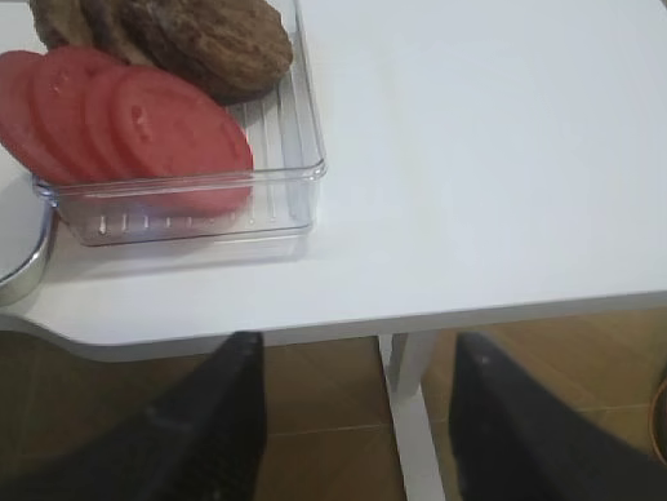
<question>How far off is pixel (619, 49) from whoever took this picture, in mm? Number only.</question>
<answer>444</answer>
<question>What's the distance from my viewpoint to pixel (139, 122), in mm? Number only.</question>
<answer>310</answer>
<question>How much is the distance from pixel (619, 49) to pixel (139, 122), in mm? Number only.</question>
<answer>336</answer>
<question>In this picture, how far from the camera is pixel (356, 477), in mm? Number only.</question>
<answer>1028</answer>
<question>hey which is further back, pixel (599, 380) or pixel (10, 244)</question>
<answer>pixel (599, 380)</answer>
